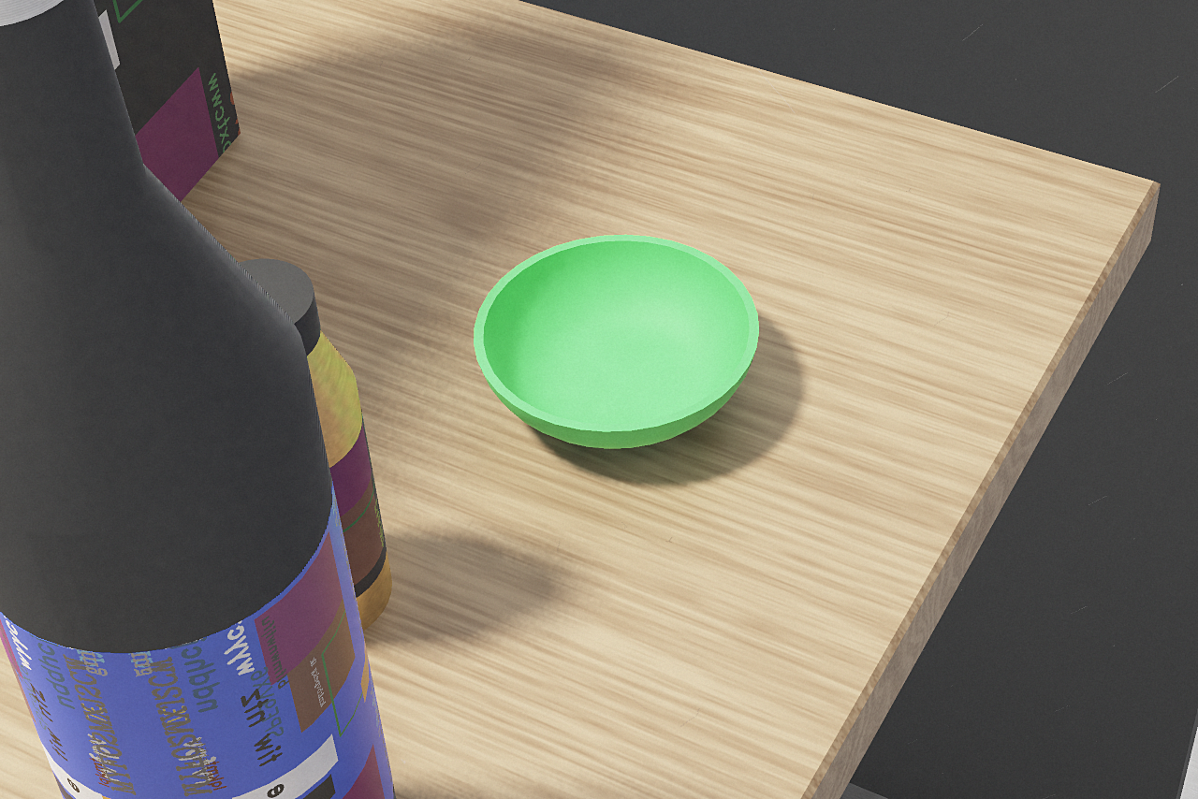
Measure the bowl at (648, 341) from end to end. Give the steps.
Actual size ≈ 8.7 cm
Edge pixels: (474, 341), (756, 341)
Size in pixels = 756 - 474 = 282 px
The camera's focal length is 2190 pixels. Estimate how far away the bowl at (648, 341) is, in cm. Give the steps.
Distance = focal length × actual size / size in pixels = 2190 × 8.7 / 282 = 67.6 cm
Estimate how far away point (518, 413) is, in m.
0.654
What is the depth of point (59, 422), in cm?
40.0
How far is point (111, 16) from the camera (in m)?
0.697
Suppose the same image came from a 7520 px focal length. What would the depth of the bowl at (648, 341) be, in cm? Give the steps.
Distance = focal length × actual size / size in pixels = 7520 × 8.7 / 282 = 232.0 cm
